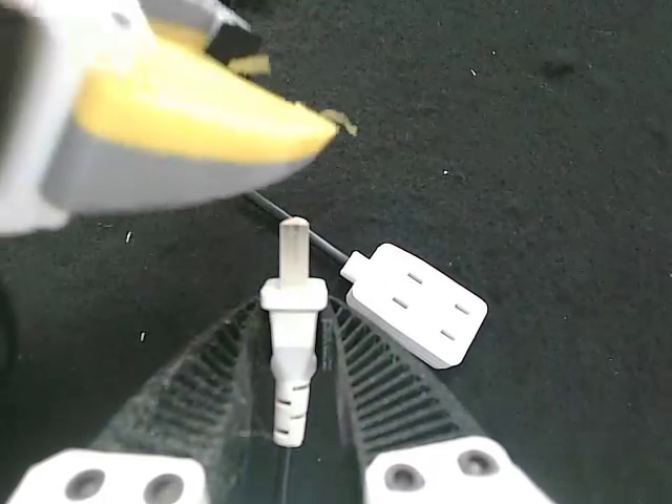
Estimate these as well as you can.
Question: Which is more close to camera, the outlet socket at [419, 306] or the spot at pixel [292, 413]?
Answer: the spot at pixel [292, 413]

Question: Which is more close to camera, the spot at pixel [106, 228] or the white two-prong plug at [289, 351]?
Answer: the white two-prong plug at [289, 351]

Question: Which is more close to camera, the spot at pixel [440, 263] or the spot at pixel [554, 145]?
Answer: the spot at pixel [440, 263]

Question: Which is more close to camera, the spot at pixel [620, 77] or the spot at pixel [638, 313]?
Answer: the spot at pixel [638, 313]

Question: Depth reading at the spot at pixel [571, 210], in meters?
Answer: 0.233 m

